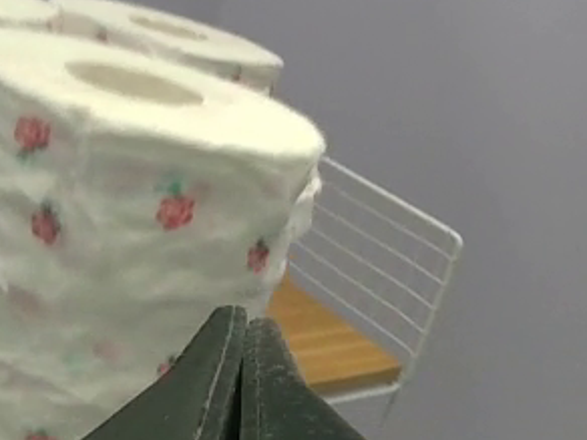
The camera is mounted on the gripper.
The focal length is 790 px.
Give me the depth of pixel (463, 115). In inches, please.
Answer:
about 23.5 inches
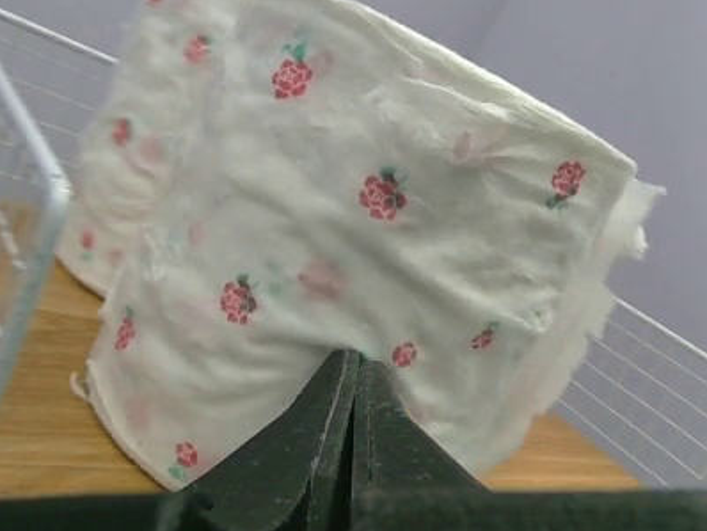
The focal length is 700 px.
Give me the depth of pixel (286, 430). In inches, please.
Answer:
about 4.0 inches
